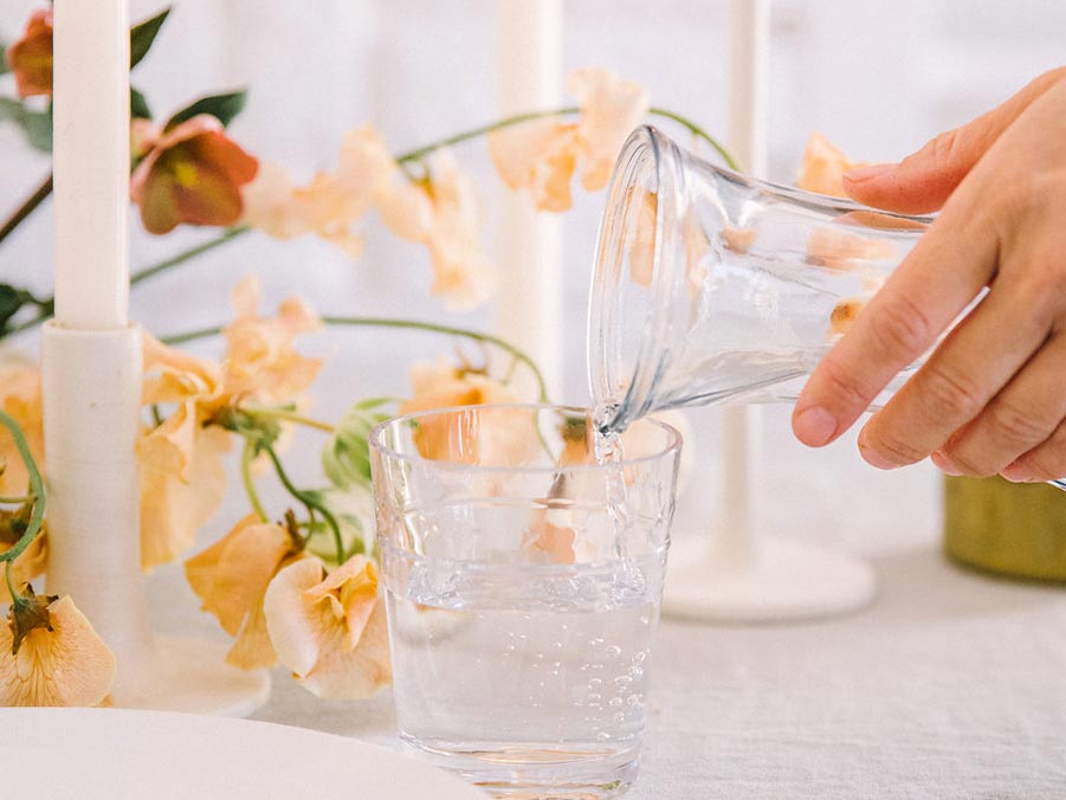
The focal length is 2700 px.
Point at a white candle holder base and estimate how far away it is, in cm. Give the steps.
Position in the image: (116, 528)
Opposite edges: (52, 322), (180, 713)
Apparent size = √((180 - 52)² + (713 - 322)²) = 411 px
Actual size ≈ 10.6 cm
Depth = focal length · actual size / apparent size = 2700 · 10.6 / 411 = 69.6 cm
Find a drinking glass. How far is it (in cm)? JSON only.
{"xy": [524, 593], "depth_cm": 63.0}
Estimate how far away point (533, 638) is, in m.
0.627
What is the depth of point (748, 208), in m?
0.649
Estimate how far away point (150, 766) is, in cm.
59.9
